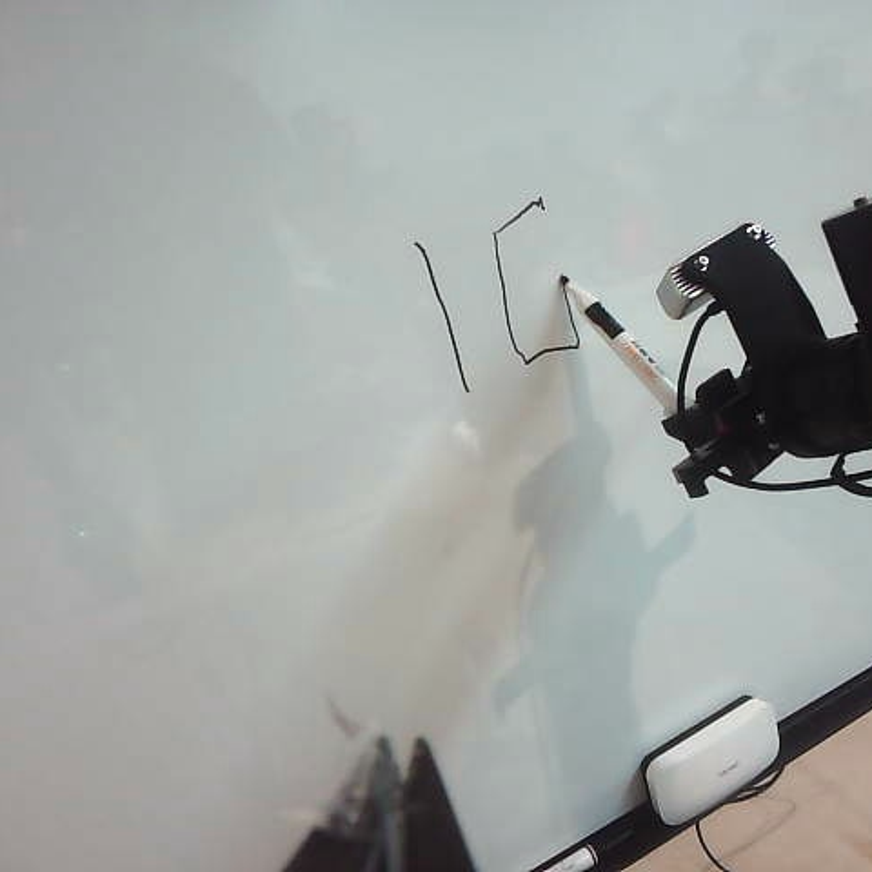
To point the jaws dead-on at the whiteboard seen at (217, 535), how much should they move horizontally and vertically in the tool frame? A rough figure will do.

Go 152 mm left and 214 mm down.

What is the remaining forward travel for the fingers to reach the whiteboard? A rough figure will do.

The whiteboard is 343 mm ahead.

